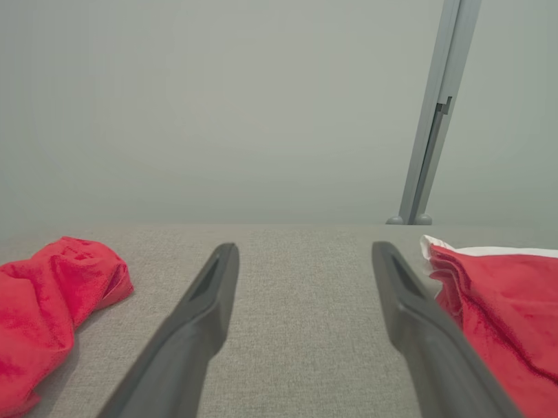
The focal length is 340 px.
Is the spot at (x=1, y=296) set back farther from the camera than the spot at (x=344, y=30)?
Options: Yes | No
No
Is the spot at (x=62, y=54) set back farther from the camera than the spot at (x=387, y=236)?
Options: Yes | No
Yes
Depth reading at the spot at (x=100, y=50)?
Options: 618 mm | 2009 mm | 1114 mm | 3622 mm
618 mm
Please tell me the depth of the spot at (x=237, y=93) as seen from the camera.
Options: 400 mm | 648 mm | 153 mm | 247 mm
648 mm
